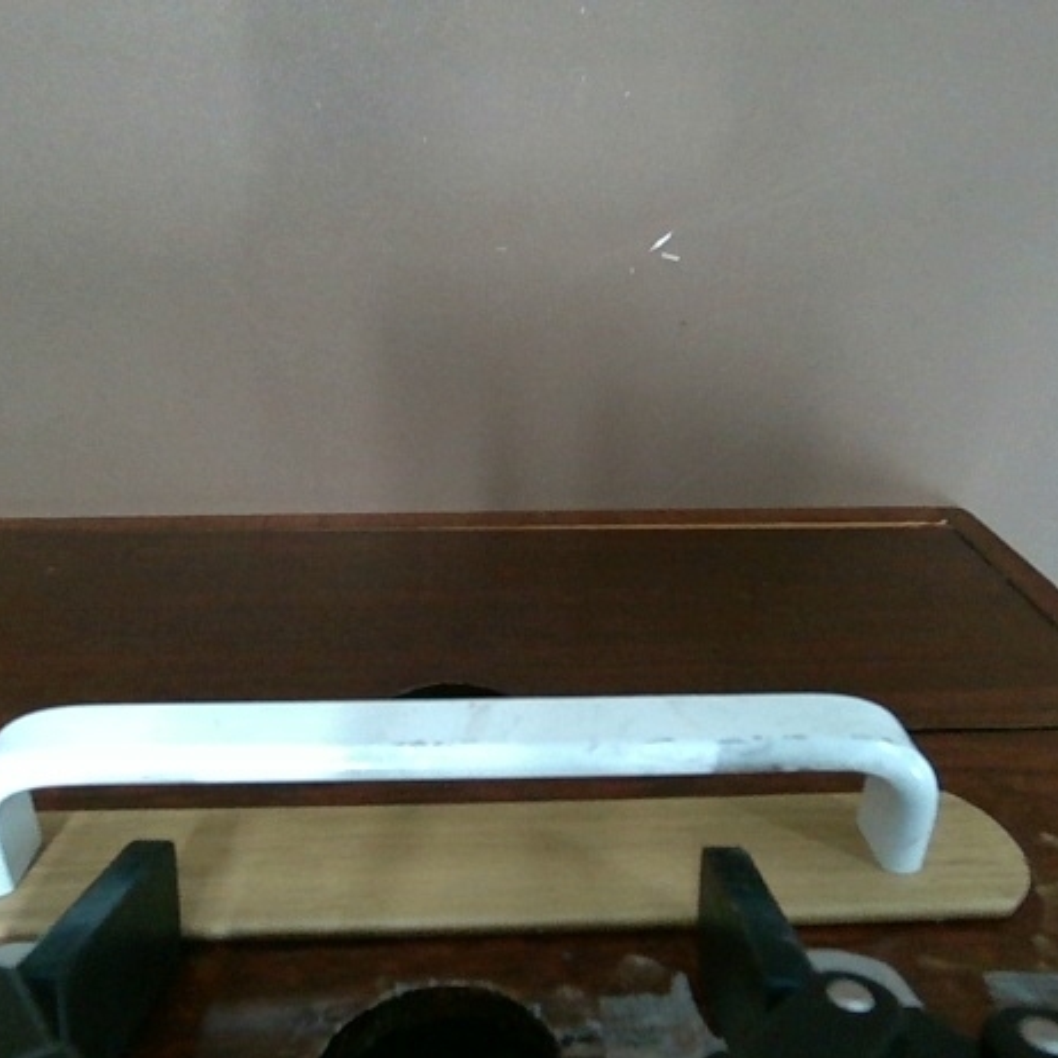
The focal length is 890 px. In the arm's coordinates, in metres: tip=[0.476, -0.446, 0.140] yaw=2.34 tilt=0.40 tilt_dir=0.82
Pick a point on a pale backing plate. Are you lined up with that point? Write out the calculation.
Pale backing plate: at (445, 855)
Where the gripper would land: (439, 895)
Gap right in the image ≈ 0.001 m
Gap up in the image ≈ 0.006 m
Image right, in the arm's axes = (cos(yaw), sin(yaw)) = (cos(2.34), sin(2.34)) = (-0.696, 0.718)
Image up, in the arm's axes = (-sin(yaw), cos(yaw)) = (-0.718, -0.696)
Move = gap right × image right + gap up × image up = 0.001 × (-0.696, 0.718) + 0.006 × (-0.718, -0.696) = (-0.005, -0.003) m
New position = tip + move = (0.476, -0.446) + (-0.005, -0.003) = (0.471, -0.449) m
Distance to move = √((-0.005)² + (-0.003)²) = 0.006 m
Lined up (within 0.02 m)? 0.006 < 0.02, so yes
